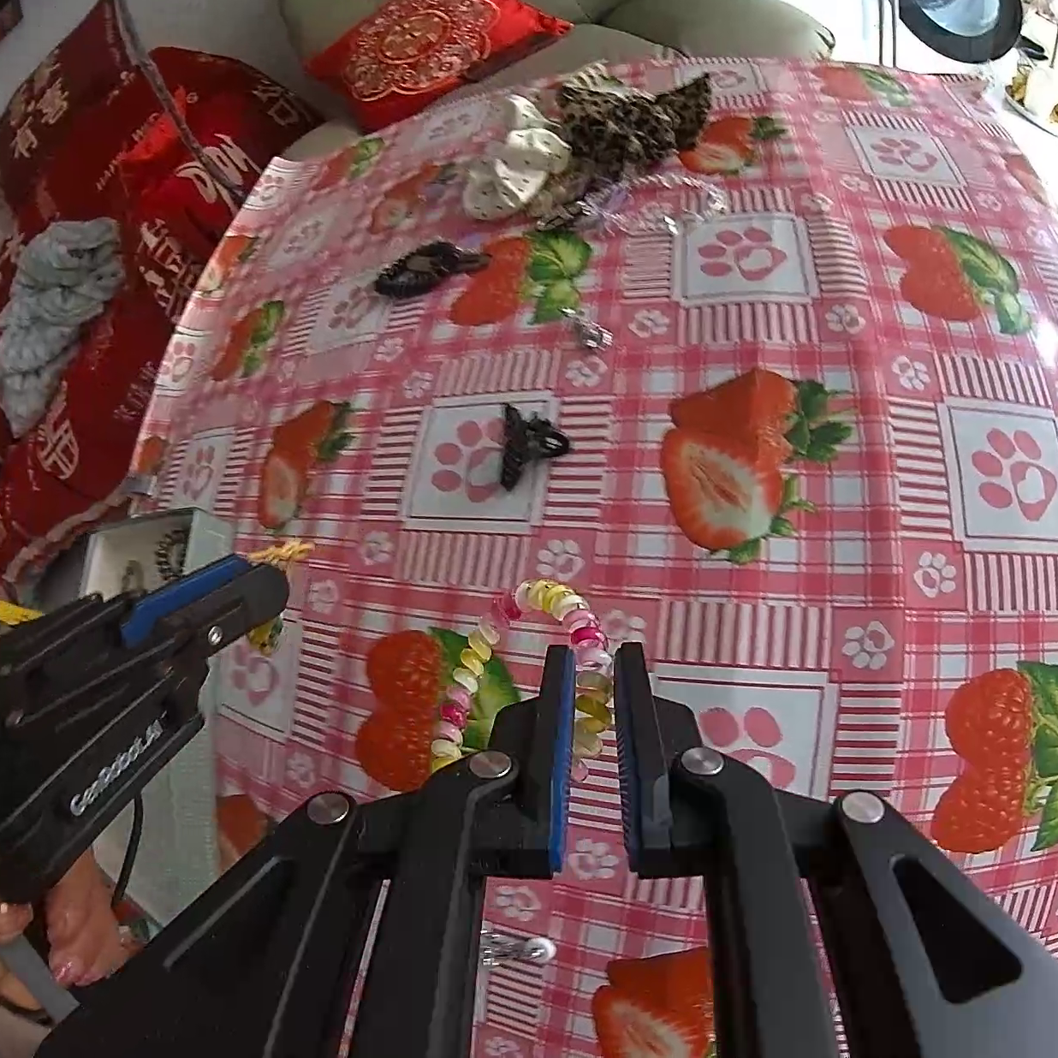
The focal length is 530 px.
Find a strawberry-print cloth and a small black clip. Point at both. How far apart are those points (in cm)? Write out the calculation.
Strawberry-print cloth: pixel (971, 534), depth ≈ 17.5 cm
Small black clip: pixel (529, 442), depth ≈ 22.2 cm
Gap in the image plane ≈ 18.6 cm
Depth gap = 22.2 - 17.5 = 4.7 cm
Straight-line distance = sqrt(gap in the image plane^2 + depth gap^2) = sqrt(18.6^2 + 4.7^2) = 19.2 cm
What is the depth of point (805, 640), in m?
0.183
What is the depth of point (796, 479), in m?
0.203
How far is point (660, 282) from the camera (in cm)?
25.3
